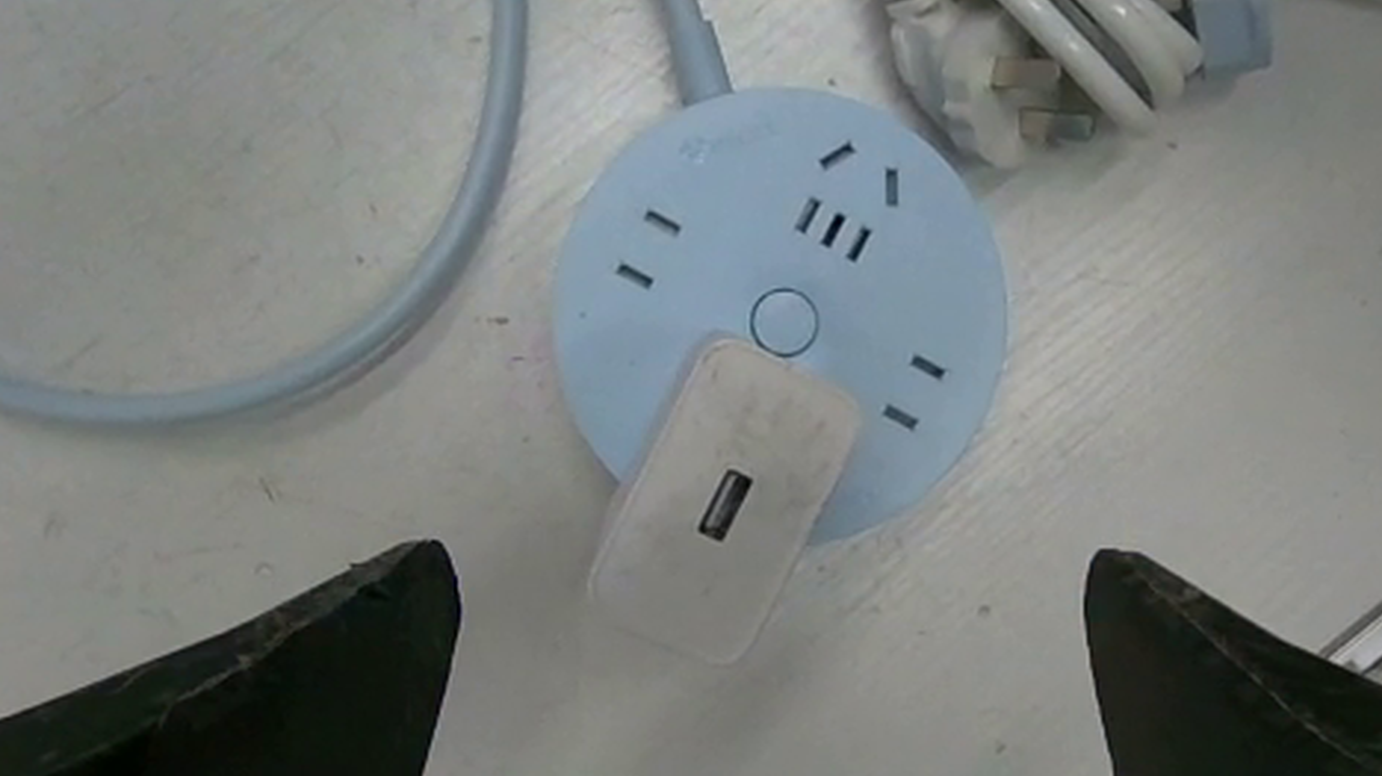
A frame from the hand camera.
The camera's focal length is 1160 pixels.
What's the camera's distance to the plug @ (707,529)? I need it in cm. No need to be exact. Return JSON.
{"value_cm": 20}
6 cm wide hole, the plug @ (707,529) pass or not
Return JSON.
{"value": true}
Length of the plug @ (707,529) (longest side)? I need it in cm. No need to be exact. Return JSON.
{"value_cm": 5}
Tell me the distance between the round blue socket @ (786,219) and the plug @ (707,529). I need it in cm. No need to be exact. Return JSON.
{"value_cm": 8}
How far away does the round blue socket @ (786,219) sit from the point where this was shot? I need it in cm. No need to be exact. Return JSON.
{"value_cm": 25}
